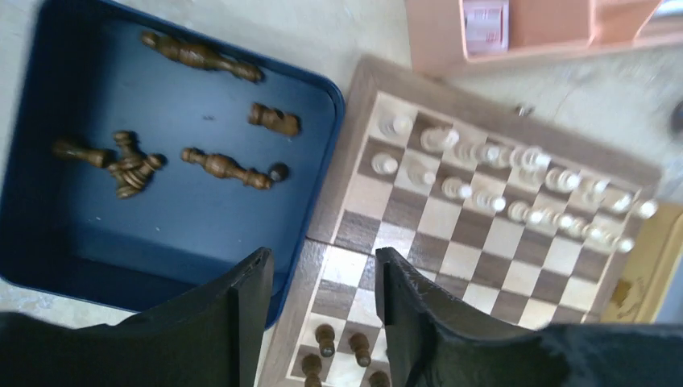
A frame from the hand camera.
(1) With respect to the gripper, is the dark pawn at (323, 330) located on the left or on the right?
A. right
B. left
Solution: B
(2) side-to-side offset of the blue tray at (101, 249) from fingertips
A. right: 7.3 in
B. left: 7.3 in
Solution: B
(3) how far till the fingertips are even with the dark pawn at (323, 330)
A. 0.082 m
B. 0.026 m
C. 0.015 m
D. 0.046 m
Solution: B
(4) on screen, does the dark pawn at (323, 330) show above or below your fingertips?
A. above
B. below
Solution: B
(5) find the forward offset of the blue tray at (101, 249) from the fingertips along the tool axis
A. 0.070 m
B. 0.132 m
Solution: A
